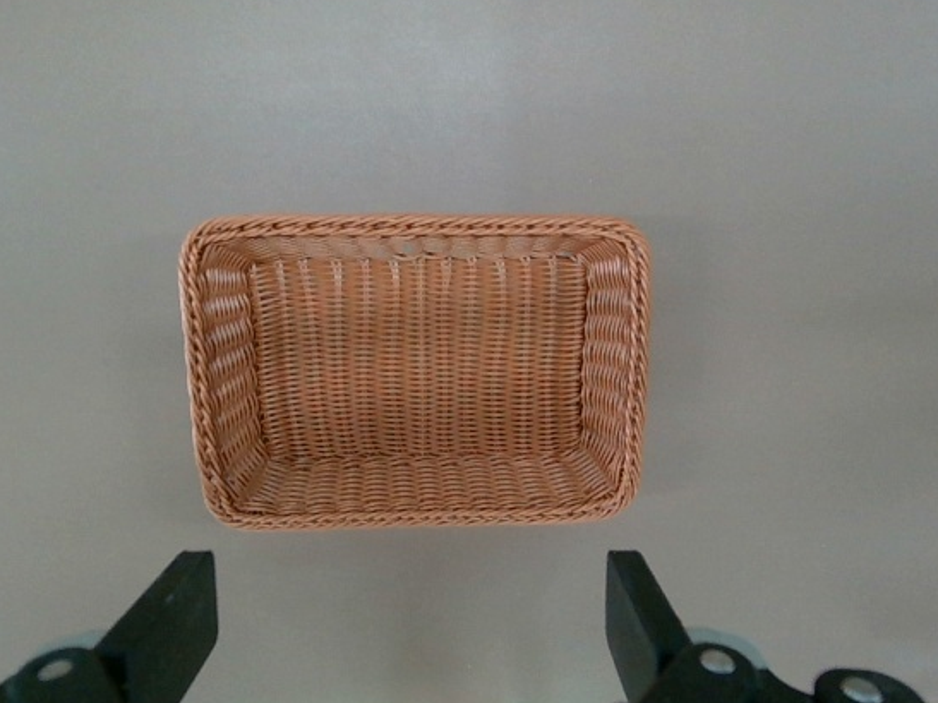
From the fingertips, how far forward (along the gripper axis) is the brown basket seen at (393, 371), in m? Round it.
Roughly 0.39 meters.
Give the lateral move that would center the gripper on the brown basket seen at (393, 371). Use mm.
41 millimeters to the left.
